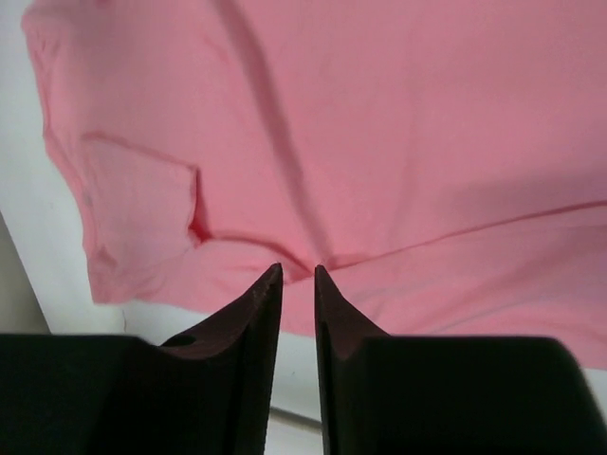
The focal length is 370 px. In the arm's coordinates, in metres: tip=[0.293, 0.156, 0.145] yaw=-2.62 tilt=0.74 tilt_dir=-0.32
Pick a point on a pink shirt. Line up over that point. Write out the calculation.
Pink shirt: pixel (412, 146)
Going straight down, the gripper lands at: (403, 198)
Error right in the picture ≈ 0.003 m
Error up in the picture ≈ 0.035 m
Picture right, in the arm's axes = (cos(yaw), sin(yaw)) = (cos(-2.62), sin(-2.62)) = (-0.867, -0.498)
Picture up, in the arm's axes = (-sin(yaw), cos(yaw)) = (0.498, -0.867)
Move = error right * picture right + error up * picture up = 0.003 * (-0.867, -0.498) + 0.035 * (0.498, -0.867) = (0.015, -0.032) m
Goal = tip + move = (0.293, 0.156) + (0.015, -0.032) = (0.308, 0.124) m
Length of the move = sqrt(0.015^2 + (-0.032)^2) = 0.035 m
Lined up before the move (within 0.02 m)? 0.035 >= 0.02, so no
